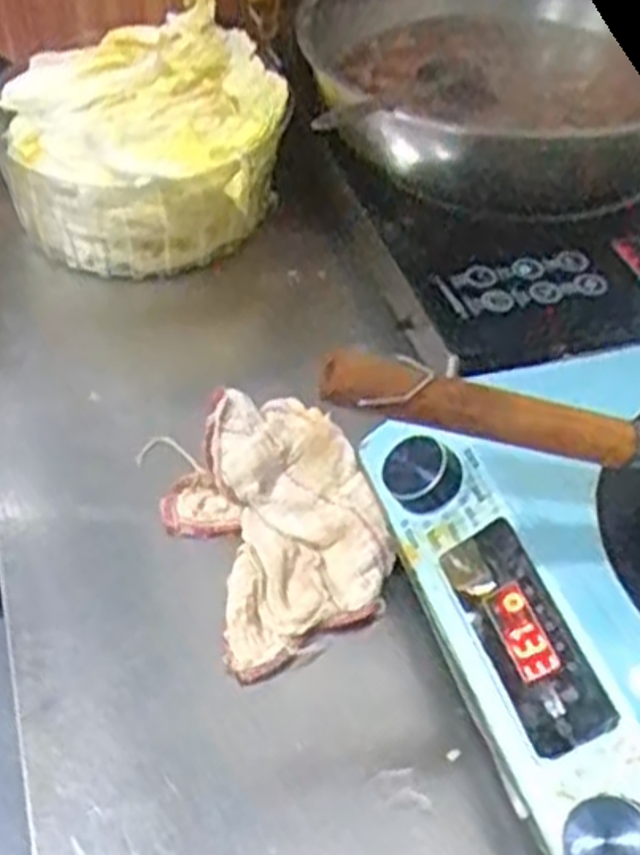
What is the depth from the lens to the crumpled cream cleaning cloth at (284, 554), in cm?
59.1
